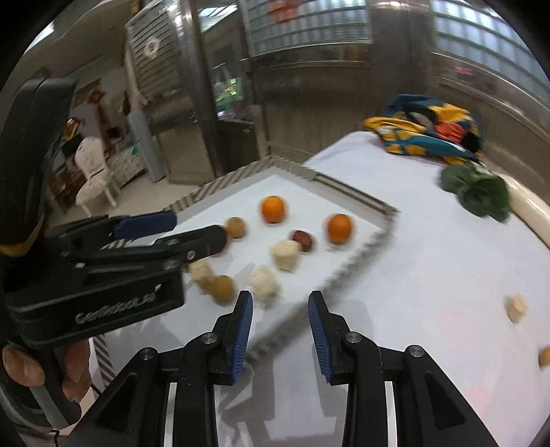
The spot at (349,311) sits 17.3 cm from the camera.
The spot at (219,214) sits 28.9 cm from the camera.
The spot at (217,347) sits 7.3 cm from the camera.
The spot at (399,202) sits 27.0 cm from the camera.
The spot at (112,144) sits 335.5 cm from the camera.
The spot at (278,404) sits 12.6 cm from the camera.
In camera coordinates, the spot at (239,212) has a depth of 28.7 cm.
